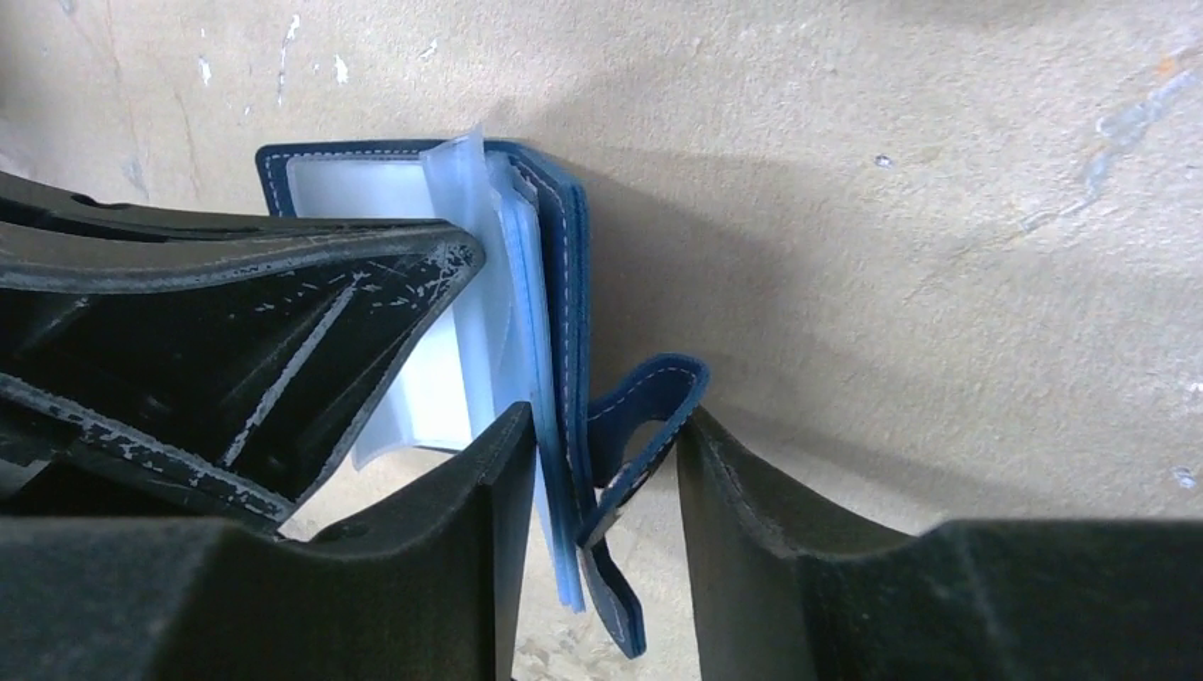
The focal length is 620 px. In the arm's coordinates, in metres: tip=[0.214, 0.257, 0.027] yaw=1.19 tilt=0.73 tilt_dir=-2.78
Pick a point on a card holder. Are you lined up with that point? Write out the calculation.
Card holder: pixel (311, 173)
Going straight down, the gripper lands at: (606, 413)
Error right in the image: about -0.098 m
Error up in the image: about 0.051 m
Image right, in the arm's axes = (cos(yaw), sin(yaw)) = (cos(1.19), sin(1.19)) = (0.372, 0.928)
Image up, in the arm's axes = (-sin(yaw), cos(yaw)) = (-0.928, 0.372)
Move = error right * image right + error up * image up = -0.098 * (0.372, 0.928) + 0.051 * (-0.928, 0.372) = (-0.084, -0.072) m
Target = tip + move = (0.214, 0.257) + (-0.084, -0.072) = (0.130, 0.185) m
Length of the move = sqrt((-0.084)^2 + (-0.072)^2) = 0.111 m
Lined up (within 0.02 m)? 0.111 >= 0.02, so no
